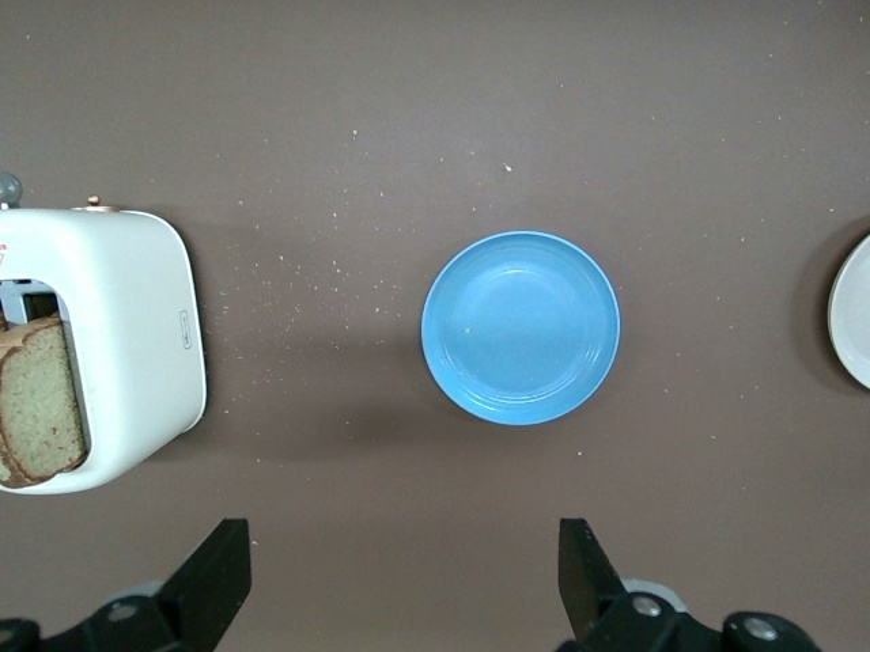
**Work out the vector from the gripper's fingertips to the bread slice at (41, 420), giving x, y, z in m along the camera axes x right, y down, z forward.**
(-0.267, 0.000, 0.200)

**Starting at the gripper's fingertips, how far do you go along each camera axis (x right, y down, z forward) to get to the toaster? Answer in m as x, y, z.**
(-0.244, -0.111, 0.240)

